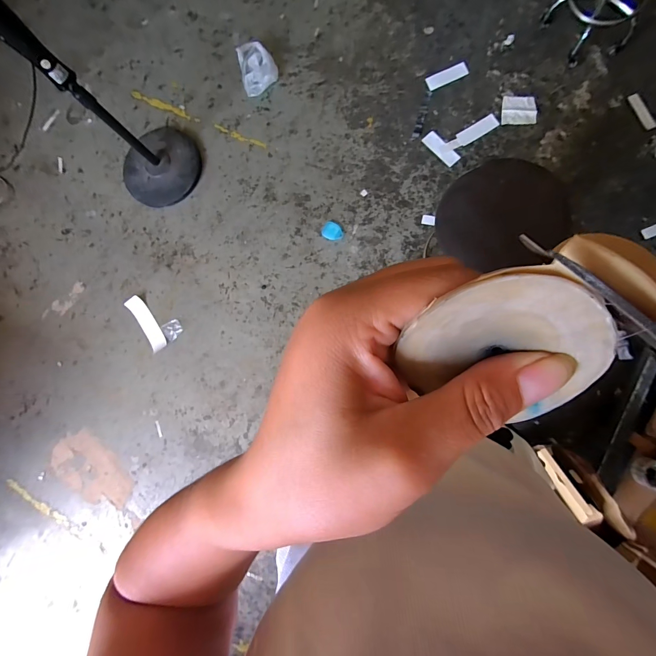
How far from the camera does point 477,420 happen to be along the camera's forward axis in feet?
0.313

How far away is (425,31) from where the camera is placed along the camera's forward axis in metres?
1.339

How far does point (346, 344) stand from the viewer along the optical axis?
0.097 metres

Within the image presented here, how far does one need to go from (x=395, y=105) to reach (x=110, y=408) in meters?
1.716

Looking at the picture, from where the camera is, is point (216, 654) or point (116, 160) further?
point (116, 160)

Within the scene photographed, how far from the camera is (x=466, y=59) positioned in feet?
4.336

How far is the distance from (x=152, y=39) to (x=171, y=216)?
0.833m

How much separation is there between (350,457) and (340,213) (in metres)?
1.353

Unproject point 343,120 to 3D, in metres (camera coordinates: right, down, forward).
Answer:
(0.063, -0.873, 1.384)

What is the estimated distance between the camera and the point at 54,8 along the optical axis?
62.46 inches

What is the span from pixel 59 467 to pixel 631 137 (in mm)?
2557

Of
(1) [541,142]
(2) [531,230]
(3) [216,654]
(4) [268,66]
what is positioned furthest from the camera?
(4) [268,66]

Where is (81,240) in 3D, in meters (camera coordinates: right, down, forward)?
(-1.088, -0.385, 1.451)

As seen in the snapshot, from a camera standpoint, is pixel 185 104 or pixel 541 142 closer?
pixel 541 142

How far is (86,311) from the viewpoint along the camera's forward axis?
1.450m

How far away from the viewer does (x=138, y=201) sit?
145.1 centimetres

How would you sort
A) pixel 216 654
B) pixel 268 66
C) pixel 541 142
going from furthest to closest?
1. pixel 268 66
2. pixel 541 142
3. pixel 216 654

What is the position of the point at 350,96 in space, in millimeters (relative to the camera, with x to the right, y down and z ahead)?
(95, -974, 1383)

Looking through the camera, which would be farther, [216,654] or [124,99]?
[124,99]

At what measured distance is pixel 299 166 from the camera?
4.583ft

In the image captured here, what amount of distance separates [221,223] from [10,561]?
1.675 metres

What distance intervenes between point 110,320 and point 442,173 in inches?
59.87

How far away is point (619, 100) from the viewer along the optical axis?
1.213m
